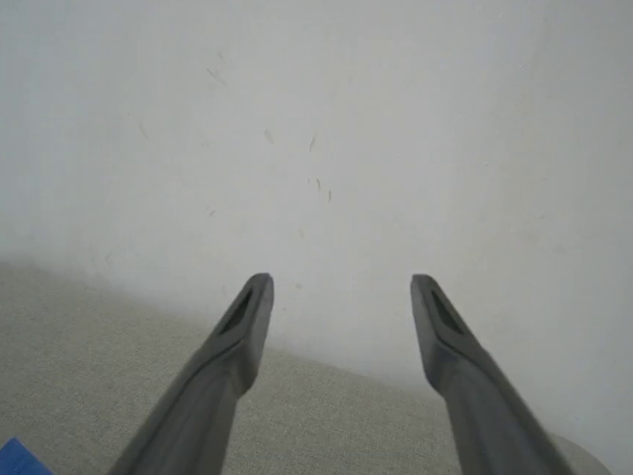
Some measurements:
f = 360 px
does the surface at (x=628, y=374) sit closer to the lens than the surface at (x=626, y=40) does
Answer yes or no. no
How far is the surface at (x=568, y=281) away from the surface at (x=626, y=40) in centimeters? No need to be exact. approx. 28cm
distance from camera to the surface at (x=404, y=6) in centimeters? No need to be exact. approx. 38cm
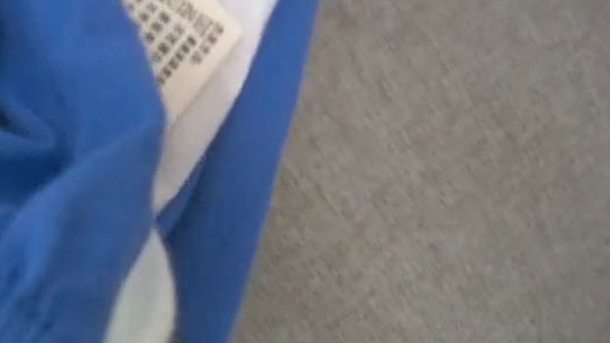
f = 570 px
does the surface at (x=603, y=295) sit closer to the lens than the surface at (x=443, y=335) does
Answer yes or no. no
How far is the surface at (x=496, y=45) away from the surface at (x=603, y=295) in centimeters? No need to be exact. approx. 8cm
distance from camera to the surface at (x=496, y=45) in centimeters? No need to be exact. approx. 18cm
